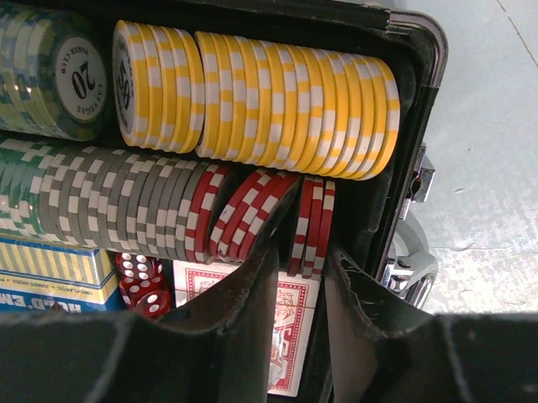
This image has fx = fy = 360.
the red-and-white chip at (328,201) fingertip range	1.3 inches
